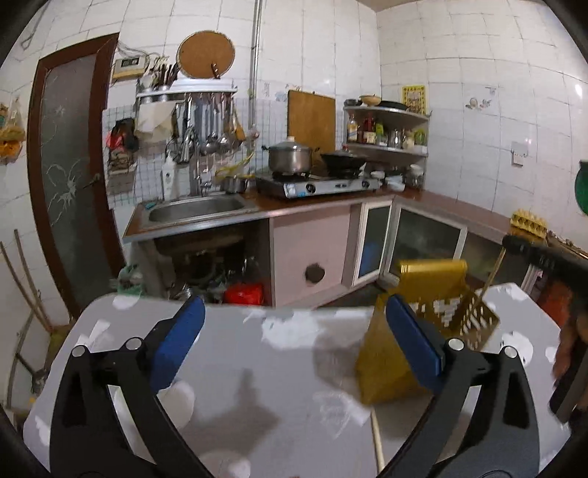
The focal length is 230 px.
The distance from the camera to the point at (410, 406) is 0.7ft.
The distance from the camera to the point at (351, 273) is 4.8ft.
A straight line from the point at (376, 224) to the point at (341, 272) would be 1.3ft long.
The image puts the point at (376, 224) at a depth of 4.7ft.
A straight line from the point at (369, 254) to the point at (462, 321) would be 4.2ft long.
Subtracting the depth of the point at (214, 133) from that of the point at (341, 272) gives 1.0ft.
